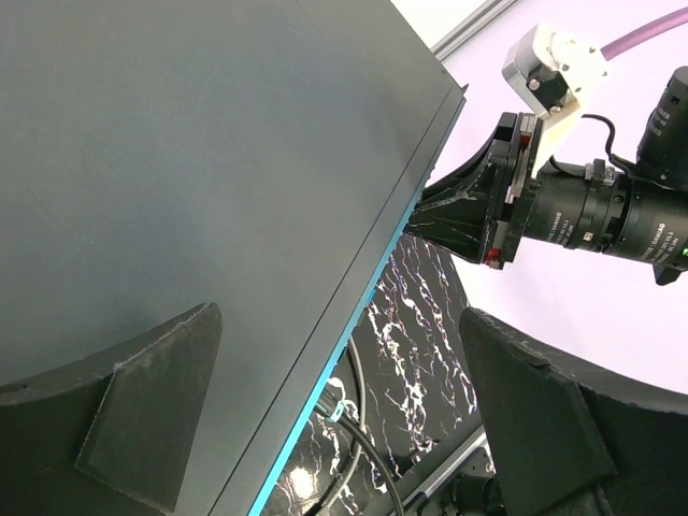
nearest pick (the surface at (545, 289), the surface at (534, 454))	surface at (534, 454)
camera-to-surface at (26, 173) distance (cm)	16
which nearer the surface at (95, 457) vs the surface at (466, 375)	surface at (95, 457)
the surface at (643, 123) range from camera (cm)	67
